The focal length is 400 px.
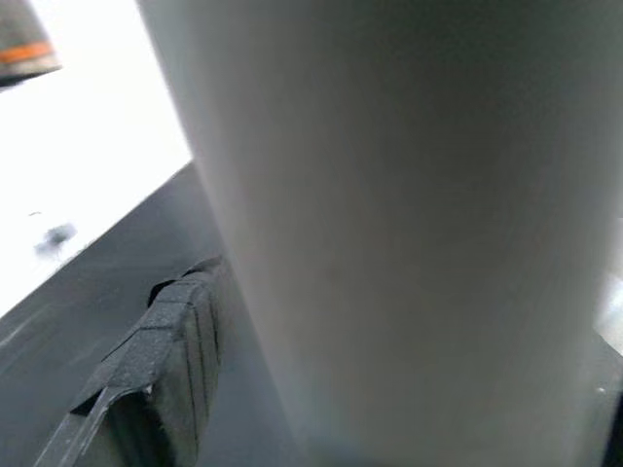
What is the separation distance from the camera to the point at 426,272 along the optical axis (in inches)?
2.38

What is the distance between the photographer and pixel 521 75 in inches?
1.85

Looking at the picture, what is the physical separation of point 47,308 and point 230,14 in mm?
384

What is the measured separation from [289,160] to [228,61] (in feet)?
0.080

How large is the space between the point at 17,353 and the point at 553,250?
38.1 centimetres

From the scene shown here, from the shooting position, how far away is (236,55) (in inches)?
2.80

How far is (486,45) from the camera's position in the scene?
4.4cm

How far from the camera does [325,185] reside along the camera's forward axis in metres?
0.064

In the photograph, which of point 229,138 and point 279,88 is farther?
point 229,138

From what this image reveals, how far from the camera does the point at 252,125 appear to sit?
2.93 inches

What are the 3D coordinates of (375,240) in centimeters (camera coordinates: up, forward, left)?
(-0.2, 6.0, -1.0)

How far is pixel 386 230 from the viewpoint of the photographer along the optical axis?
5.8cm

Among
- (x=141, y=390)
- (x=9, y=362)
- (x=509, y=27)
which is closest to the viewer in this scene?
(x=509, y=27)

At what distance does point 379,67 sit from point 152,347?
2.21 inches

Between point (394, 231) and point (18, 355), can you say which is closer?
point (394, 231)

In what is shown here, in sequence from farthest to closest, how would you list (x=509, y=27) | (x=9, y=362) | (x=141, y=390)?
(x=9, y=362)
(x=141, y=390)
(x=509, y=27)

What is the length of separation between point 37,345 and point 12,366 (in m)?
0.021

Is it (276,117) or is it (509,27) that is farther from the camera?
(276,117)

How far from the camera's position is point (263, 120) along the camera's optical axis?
0.233 ft

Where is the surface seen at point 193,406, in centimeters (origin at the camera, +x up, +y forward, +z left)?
(-3.1, 6.8, 2.1)

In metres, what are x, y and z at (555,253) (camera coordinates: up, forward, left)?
(-0.004, 0.068, -0.043)

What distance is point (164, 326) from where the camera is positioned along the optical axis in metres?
0.067

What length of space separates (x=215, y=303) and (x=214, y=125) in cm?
4.1
